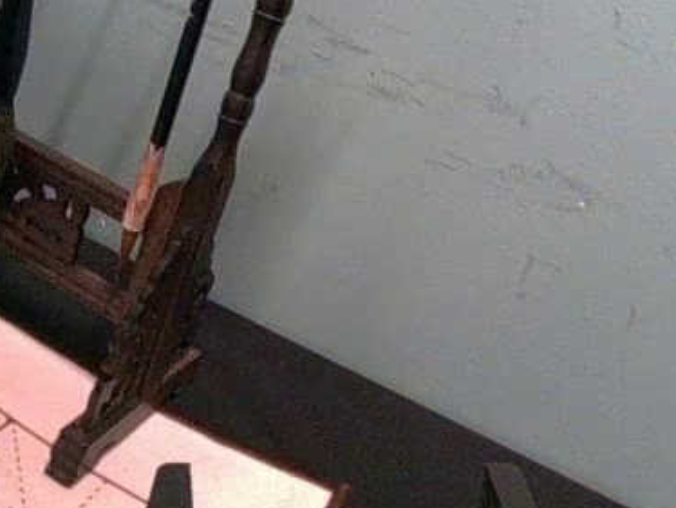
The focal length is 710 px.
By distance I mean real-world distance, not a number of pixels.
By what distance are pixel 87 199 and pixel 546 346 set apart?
264 mm

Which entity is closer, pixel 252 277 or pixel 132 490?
pixel 132 490

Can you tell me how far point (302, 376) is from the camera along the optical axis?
416 mm

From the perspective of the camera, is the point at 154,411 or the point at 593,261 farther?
the point at 593,261

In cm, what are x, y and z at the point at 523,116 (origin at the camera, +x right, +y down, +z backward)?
(9.7, -7.2, -37.9)

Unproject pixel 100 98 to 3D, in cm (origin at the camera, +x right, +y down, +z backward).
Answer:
(-14.7, -9.6, -43.4)

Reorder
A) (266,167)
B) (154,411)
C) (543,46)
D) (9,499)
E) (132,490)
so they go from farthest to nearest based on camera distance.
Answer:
1. (266,167)
2. (543,46)
3. (154,411)
4. (132,490)
5. (9,499)

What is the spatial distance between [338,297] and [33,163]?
0.196 meters

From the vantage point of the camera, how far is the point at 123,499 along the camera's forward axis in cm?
29.0

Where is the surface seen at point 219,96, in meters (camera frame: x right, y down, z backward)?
(-0.070, -0.092, -0.415)

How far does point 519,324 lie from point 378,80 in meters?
0.159

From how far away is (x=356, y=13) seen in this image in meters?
0.384

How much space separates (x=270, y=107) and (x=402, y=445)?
0.672 ft

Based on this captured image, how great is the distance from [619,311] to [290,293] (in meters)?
0.189

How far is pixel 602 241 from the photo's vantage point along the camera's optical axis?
38.8 cm

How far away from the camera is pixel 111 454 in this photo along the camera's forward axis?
1.014ft

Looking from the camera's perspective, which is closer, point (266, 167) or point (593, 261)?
point (593, 261)

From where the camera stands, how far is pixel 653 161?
37.0cm

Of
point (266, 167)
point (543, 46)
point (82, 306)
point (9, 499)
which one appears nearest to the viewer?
point (9, 499)

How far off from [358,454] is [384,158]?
16.3 cm

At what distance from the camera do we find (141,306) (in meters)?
0.278

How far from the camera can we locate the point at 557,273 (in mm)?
399

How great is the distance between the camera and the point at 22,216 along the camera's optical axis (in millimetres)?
318
